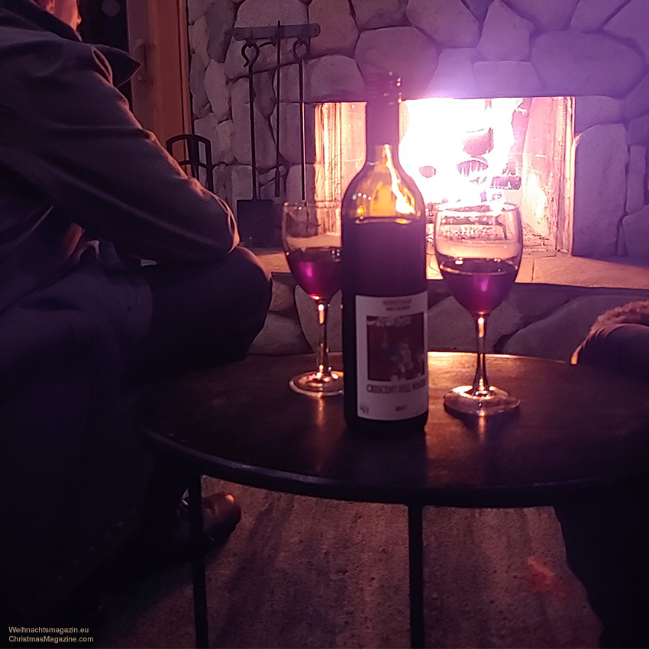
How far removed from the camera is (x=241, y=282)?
1326 millimetres

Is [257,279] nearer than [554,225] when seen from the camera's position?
Yes

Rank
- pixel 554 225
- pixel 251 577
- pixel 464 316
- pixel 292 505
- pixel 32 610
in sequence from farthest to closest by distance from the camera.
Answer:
pixel 554 225
pixel 464 316
pixel 292 505
pixel 251 577
pixel 32 610

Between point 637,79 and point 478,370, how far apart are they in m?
2.03

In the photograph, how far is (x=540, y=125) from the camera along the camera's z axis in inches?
113

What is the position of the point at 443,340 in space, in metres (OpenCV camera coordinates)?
(0.38, 0.05, 2.41)

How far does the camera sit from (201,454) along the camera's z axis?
736 millimetres

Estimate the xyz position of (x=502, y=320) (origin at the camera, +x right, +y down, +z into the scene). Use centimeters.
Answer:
(55, -1, 237)

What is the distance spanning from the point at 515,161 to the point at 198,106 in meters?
1.29

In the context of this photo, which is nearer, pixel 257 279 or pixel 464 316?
pixel 257 279

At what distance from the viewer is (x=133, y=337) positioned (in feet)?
3.89

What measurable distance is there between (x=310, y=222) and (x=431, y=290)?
1.48 meters

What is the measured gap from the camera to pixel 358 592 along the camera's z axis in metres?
1.22

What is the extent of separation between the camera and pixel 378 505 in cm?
154

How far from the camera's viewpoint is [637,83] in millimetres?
2504

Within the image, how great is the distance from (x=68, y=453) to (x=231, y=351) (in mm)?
376

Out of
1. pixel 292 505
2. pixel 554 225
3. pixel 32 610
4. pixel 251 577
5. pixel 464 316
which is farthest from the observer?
pixel 554 225

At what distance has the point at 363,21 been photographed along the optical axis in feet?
8.80

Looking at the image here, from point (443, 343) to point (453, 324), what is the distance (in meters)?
0.07

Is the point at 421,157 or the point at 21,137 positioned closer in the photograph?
the point at 21,137

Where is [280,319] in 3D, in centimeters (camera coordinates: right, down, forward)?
(-15, -2, 258)

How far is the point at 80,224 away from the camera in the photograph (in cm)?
119

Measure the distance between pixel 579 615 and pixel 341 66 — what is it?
2.12m
